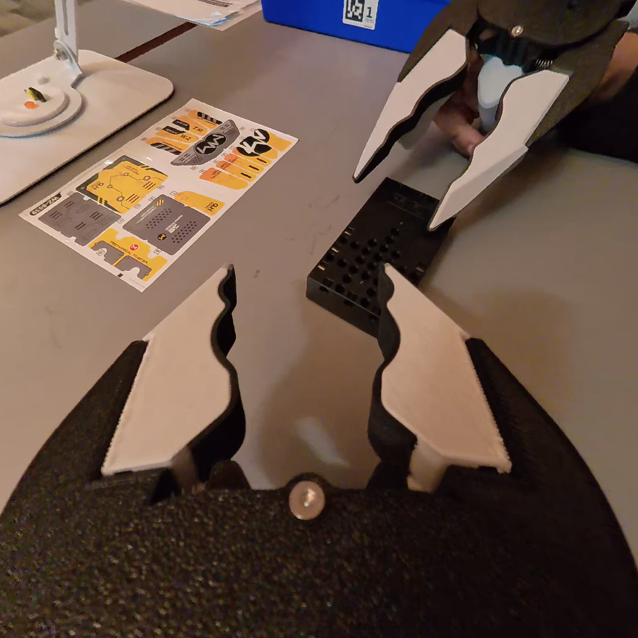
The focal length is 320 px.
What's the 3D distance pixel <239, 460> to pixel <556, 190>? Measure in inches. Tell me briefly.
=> Measured point to point, pixel <239, 460> and pixel <556, 190> are 12.1 in apart.
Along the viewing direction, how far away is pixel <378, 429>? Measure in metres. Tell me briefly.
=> The camera is separated from pixel <378, 429> by 0.079 m.
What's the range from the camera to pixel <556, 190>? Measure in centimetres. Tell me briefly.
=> From the viewpoint of this photo, pixel <556, 190> is 25.9 cm away.
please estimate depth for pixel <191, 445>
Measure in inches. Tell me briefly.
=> The distance from the camera to pixel <191, 445> is 2.6 in.
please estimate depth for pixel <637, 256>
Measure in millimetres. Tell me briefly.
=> The distance between the lens and pixel <637, 256> is 229 mm.
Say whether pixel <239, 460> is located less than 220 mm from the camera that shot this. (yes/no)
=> yes
